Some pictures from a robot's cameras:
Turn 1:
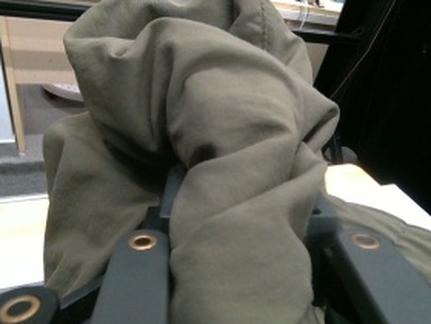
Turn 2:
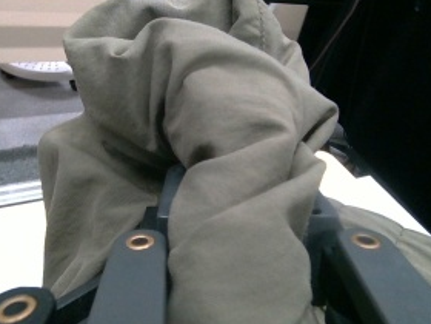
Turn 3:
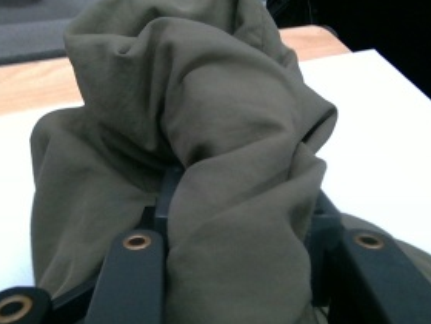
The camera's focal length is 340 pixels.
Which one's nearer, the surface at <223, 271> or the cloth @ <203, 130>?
The surface at <223, 271>, it seems.
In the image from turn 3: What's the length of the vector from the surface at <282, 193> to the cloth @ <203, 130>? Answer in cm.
About 2.7 centimeters.
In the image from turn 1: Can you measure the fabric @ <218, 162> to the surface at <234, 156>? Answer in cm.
It comes to 0.4 centimeters.
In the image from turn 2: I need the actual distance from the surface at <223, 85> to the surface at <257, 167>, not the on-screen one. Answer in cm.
2.7 centimeters
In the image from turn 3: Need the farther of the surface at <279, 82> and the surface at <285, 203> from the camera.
Looks like the surface at <279, 82>.
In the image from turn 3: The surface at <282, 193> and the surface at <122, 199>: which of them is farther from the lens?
Probably the surface at <122, 199>.
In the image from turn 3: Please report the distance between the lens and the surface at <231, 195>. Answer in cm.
It's about 7.8 centimeters away.
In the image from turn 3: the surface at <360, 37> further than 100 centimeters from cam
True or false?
true
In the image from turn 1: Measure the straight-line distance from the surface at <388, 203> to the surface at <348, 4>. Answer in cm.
The distance is about 96.7 centimeters.
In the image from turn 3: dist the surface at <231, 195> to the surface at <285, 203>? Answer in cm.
I get 1.2 centimeters.
